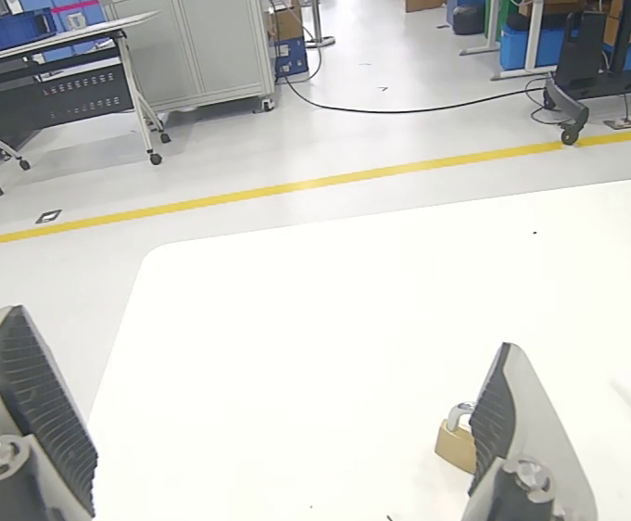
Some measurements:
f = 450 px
The depth of the brass padlock at (451, 445) is 27 cm.
The distance from the camera to the spot at pixel (239, 88) is 327 cm.
The spot at pixel (232, 103) sits 349 cm from the camera.
Measured from the camera, the closer of the spot at pixel (435, 58) and the spot at pixel (109, 464) is the spot at pixel (109, 464).
From the camera's viewpoint, the farther of the spot at pixel (565, 93) and the spot at pixel (48, 282) is the spot at pixel (565, 93).
The distance of the brass padlock at (451, 445) from the spot at pixel (232, 103) is about 354 cm.
Relative to the camera, the spot at pixel (172, 179) sits at a depth of 254 cm.
